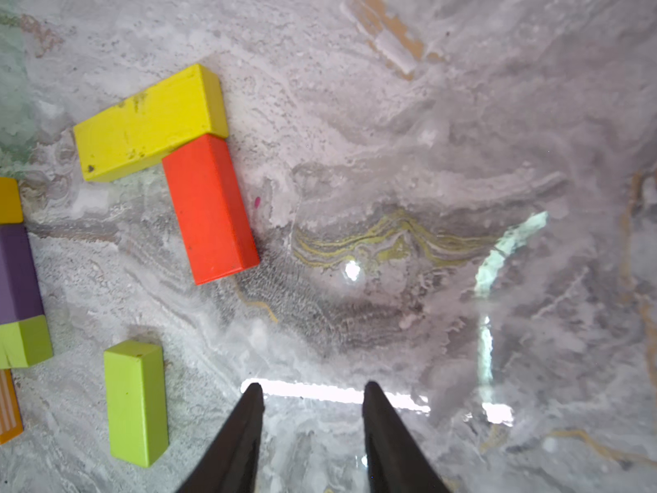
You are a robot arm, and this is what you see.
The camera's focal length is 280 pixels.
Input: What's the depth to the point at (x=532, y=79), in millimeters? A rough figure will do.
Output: Its depth is about 99 millimetres.
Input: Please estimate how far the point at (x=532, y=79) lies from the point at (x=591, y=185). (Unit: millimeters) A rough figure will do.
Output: It comes to 39 millimetres.
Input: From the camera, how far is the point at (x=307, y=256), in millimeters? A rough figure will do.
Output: It's about 127 millimetres away.
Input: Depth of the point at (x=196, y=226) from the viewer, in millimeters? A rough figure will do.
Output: 124 millimetres, roughly.
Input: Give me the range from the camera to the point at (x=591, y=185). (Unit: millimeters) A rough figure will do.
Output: It's about 98 millimetres away.
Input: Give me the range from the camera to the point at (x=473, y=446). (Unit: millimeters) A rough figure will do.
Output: Approximately 117 millimetres.
